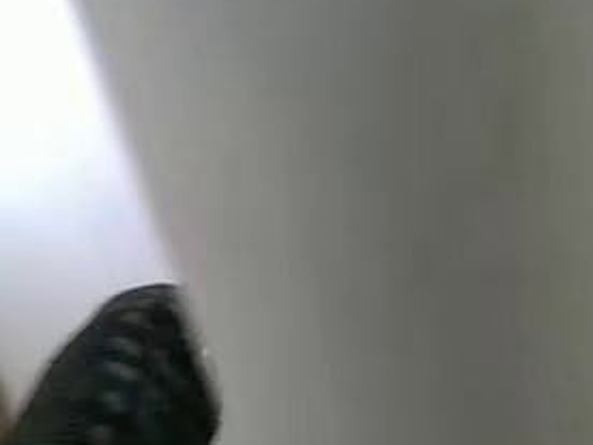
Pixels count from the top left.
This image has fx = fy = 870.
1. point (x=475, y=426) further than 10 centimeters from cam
No.
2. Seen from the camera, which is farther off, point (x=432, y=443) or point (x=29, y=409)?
point (x=29, y=409)
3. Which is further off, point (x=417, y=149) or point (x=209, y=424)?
point (x=209, y=424)
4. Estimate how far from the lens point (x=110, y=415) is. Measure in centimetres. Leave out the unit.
7.0
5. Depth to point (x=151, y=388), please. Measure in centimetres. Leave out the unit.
7.5
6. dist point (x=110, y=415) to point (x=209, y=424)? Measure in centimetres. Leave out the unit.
1.3
